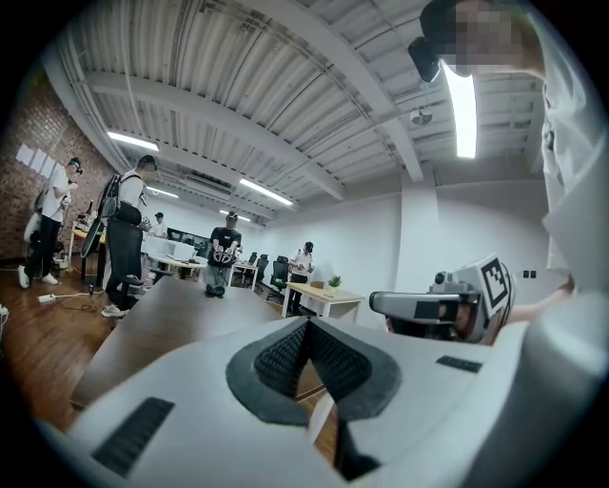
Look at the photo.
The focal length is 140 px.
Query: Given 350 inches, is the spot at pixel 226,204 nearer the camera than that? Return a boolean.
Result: true
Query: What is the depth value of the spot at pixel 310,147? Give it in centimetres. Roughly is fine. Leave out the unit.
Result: 212
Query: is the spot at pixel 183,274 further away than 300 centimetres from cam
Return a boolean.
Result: false
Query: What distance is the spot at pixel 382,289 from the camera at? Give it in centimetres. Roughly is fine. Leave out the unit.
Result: 209
